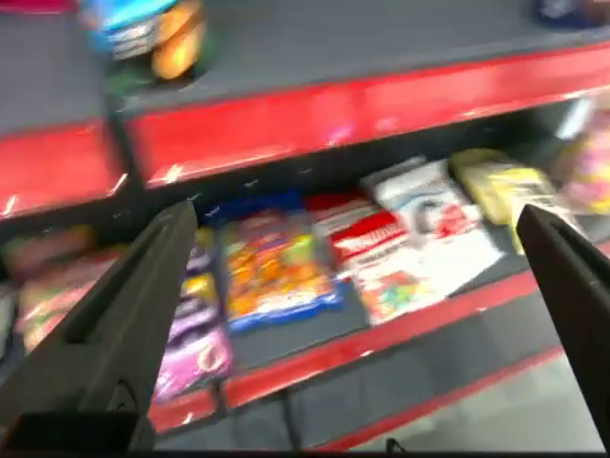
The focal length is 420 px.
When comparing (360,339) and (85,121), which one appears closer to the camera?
(85,121)

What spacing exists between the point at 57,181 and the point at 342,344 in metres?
0.44

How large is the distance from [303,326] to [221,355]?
11.7 centimetres

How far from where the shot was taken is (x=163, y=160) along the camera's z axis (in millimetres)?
236

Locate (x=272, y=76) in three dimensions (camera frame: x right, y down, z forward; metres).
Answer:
(-0.018, -0.084, 0.232)

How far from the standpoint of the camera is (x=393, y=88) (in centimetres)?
25.5

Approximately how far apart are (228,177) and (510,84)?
19.27 inches

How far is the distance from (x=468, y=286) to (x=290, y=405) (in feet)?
1.61

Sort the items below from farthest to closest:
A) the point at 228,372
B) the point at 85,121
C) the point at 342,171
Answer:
the point at 342,171, the point at 228,372, the point at 85,121

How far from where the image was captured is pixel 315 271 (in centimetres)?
61.3

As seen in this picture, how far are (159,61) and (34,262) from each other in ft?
1.79

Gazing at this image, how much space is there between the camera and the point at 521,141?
895 millimetres

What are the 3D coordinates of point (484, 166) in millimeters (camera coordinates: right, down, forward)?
(363, -127, 818)

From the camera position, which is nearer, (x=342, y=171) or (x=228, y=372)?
(x=228, y=372)

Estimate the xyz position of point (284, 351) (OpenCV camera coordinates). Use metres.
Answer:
(-0.028, 0.166, 0.564)

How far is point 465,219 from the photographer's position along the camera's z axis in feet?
2.27

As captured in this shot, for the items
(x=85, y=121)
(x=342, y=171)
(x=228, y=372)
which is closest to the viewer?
(x=85, y=121)

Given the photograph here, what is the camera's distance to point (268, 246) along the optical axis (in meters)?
0.64

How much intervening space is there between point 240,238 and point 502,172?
528 mm

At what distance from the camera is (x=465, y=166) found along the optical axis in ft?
2.71

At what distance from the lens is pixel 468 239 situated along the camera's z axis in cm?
67.2

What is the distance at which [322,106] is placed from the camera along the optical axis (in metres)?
0.24

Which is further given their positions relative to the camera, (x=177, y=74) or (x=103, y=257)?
(x=103, y=257)
